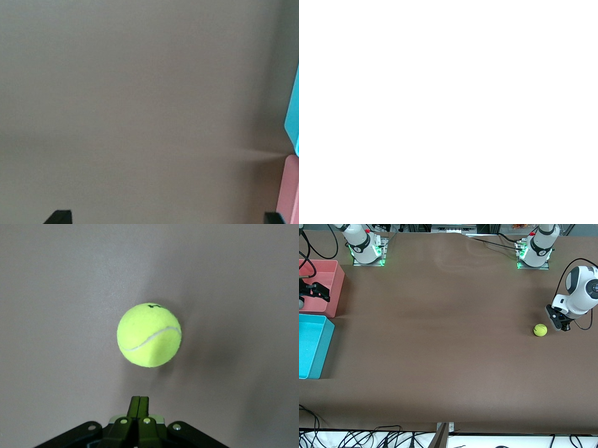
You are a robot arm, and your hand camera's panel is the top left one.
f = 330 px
What's the depth of pixel column 37, row 145 in this frame, in inches? A rough figure will do. Answer in a sentence. Relative to the camera, pixel column 37, row 145 sits at a depth of 23 in.
I want to know how far pixel column 69, row 15 is from the camera. Report lengths in inches. A rough figure will do. Answer in a sentence. Pixel column 69, row 15 appears at a camera distance of 21 in.
What's the camera's distance to pixel column 83, row 185, in inches? A rough figure will do. Answer in a sentence. In camera coordinates, pixel column 83, row 185 has a depth of 24 in.
